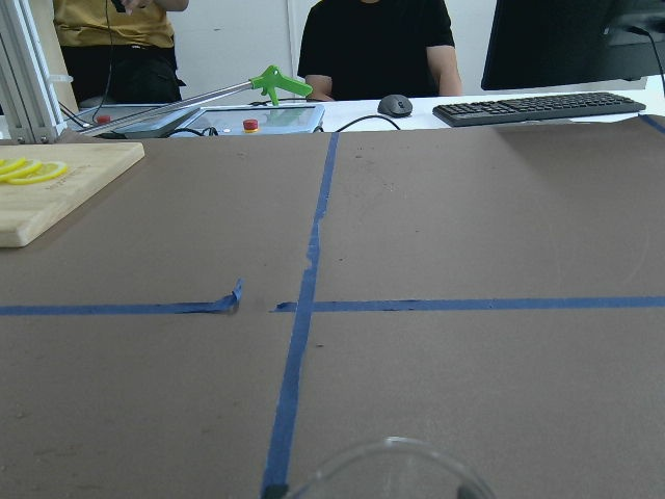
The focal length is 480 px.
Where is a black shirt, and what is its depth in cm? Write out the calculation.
Position in the image: (368, 46)
Edges: (301, 49), (425, 49)
Apparent size = 425 − 301 = 124 px
Actual size ≈ 40.1 cm
Depth = focal length × actual size / apparent size = 480 × 40.1 / 124 = 155.2 cm
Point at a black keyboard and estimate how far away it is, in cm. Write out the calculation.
Position in the image: (594, 103)
Edges: (437, 116), (631, 100)
Apparent size = √((631 − 437)² + (116 − 100)²) = 195 px
Actual size ≈ 44.2 cm
Depth = focal length × actual size / apparent size = 480 × 44.2 / 195 = 108.8 cm
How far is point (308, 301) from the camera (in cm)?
30.7
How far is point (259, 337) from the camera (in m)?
0.279
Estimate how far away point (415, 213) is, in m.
0.416
